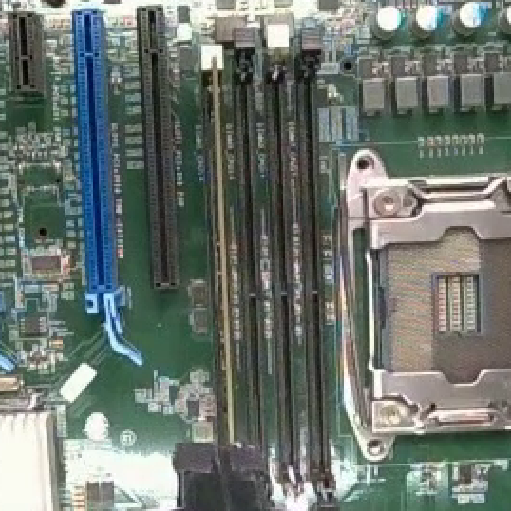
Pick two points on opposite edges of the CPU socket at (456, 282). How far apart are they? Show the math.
Physical span ≈ 8.4 cm
Edge pixels: (453, 178), (461, 432)
Span in the image = sqrt((461 - 453)^2 + (432 - 178)^2) = 254 px
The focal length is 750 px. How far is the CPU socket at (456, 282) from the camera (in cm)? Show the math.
Distance from the camera = focal length * physical span / span in the image = 750 * 8.4 / 254 = 24.8 cm
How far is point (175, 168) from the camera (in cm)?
24.7
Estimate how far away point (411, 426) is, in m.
0.247
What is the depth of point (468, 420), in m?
0.245
